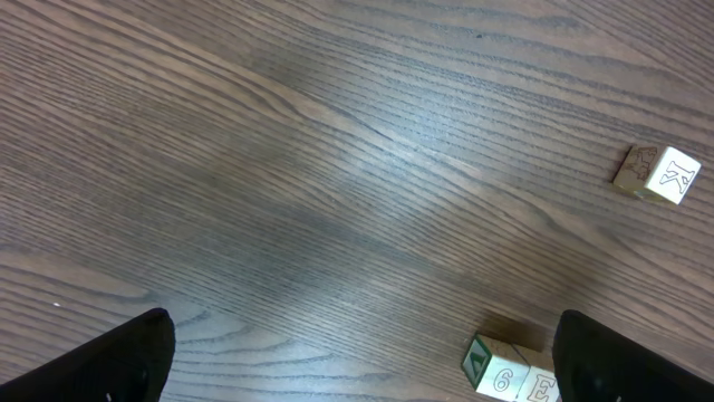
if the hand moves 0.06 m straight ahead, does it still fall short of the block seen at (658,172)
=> yes
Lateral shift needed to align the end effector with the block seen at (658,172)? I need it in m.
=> right by 0.20 m
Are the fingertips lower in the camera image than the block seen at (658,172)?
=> yes
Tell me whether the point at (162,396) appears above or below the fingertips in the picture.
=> below
